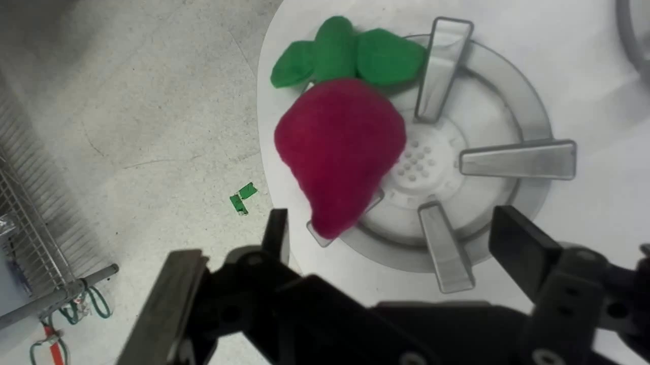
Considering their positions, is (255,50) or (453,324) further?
(255,50)

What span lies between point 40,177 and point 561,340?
1226 millimetres

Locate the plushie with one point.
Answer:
(340,137)

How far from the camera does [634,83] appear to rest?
164mm

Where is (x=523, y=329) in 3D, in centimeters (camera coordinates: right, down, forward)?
(4.1, 3.0, 7.7)

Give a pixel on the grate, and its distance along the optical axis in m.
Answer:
(518,159), 0.175 m

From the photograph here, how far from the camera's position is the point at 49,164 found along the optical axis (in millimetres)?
976

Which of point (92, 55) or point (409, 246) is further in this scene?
point (92, 55)

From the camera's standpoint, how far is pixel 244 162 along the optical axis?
0.77 meters

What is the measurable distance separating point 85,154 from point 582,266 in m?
1.06

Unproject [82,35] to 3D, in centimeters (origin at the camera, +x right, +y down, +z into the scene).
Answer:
(-55.6, -34.0, 85.1)

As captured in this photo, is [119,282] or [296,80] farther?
[119,282]

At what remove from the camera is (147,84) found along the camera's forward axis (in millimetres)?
813

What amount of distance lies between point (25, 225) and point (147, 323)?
1172 millimetres

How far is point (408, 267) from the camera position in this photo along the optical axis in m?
0.21

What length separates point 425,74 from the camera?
0.614ft

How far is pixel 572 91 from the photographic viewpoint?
17.5cm

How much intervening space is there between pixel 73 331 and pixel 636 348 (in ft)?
4.37

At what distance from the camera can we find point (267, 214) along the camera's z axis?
0.78 metres
